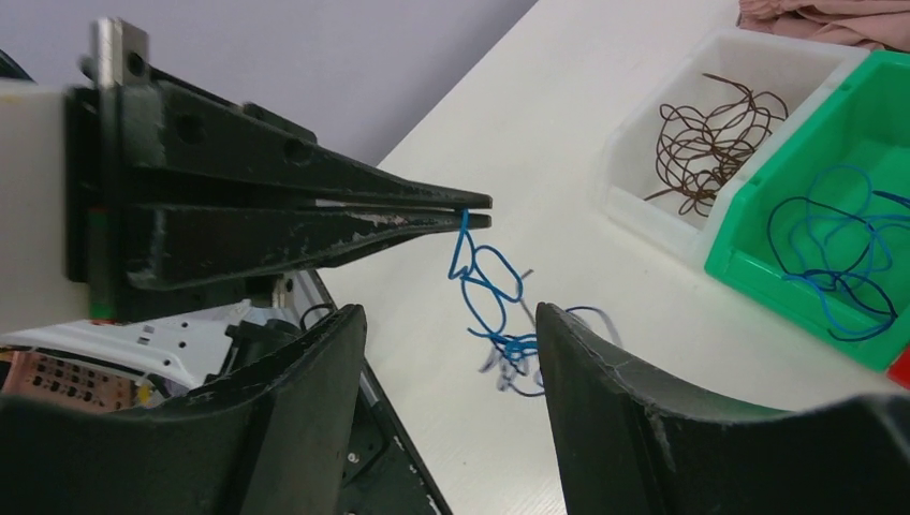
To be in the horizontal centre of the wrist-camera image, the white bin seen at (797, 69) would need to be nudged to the left.
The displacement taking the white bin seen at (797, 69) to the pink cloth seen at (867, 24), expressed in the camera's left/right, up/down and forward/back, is 0.049 m right, 0.032 m up and 0.005 m back.
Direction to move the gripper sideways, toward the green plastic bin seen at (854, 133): right.
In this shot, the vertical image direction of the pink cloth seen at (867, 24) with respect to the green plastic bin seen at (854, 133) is up.
